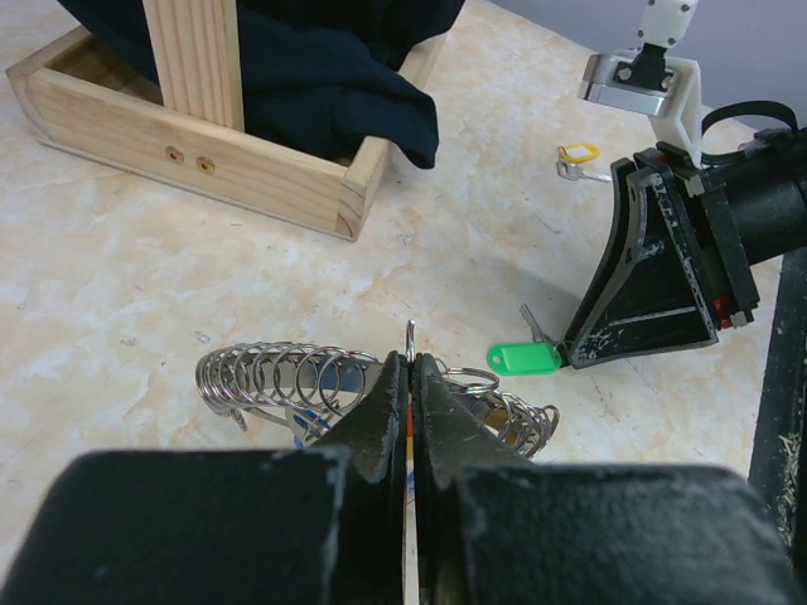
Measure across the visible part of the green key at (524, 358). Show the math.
Physical size ≈ 4.8 cm
Edge pixels: (488, 360), (560, 357)
Size in pixels = √((560 - 488)² + (360 - 357)²) = 72 px
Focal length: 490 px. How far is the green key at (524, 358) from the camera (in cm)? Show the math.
Distance = focal length · physical size / size in pixels = 490 · 4.8 / 72 = 32.7 cm
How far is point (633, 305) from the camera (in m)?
0.27
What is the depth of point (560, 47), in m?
0.61
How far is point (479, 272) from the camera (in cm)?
35.3
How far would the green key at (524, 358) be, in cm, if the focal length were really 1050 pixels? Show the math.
Distance = focal length · physical size / size in pixels = 1050 · 4.8 / 72 = 70.0 cm
